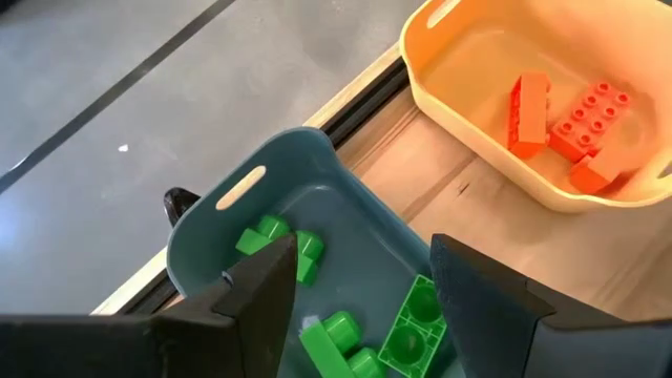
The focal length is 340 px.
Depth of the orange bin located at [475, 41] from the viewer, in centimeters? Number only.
32.8
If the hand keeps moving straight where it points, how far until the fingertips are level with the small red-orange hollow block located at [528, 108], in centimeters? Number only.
18.2
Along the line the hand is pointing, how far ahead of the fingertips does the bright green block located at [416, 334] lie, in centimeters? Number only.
9.2
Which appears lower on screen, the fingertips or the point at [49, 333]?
the point at [49, 333]
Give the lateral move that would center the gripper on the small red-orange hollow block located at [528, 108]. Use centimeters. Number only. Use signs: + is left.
-14.2
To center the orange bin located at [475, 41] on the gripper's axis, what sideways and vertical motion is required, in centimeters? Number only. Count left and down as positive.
-12.2, -8.1
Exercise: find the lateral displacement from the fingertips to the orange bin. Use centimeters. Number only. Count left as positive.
-12.2
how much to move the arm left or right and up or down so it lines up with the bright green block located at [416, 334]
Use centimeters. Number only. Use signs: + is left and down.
-4.4, 11.9
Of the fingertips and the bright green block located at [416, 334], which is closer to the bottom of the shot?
the bright green block located at [416, 334]
